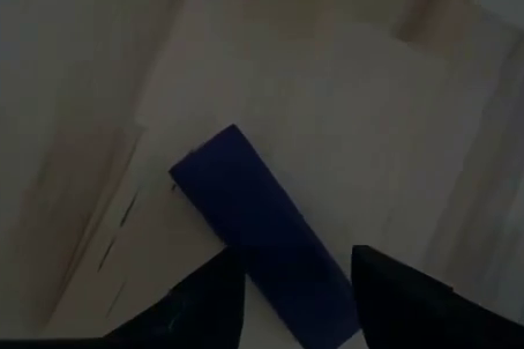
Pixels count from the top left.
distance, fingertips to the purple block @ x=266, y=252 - 1.1 centimeters
